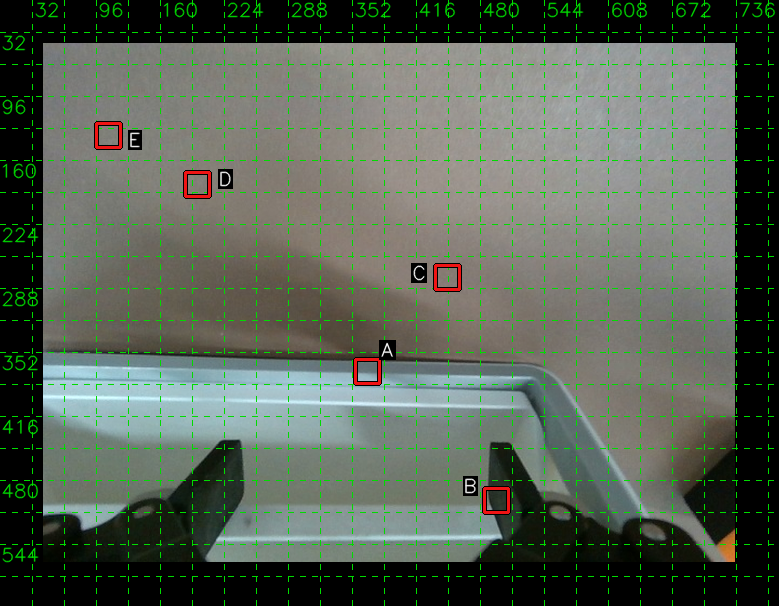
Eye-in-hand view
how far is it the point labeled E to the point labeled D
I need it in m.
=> 0.036 m
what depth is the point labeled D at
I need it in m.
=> 0.173 m
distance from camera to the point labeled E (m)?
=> 0.163 m
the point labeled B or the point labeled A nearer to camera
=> the point labeled B
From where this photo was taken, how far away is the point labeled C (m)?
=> 0.195 m
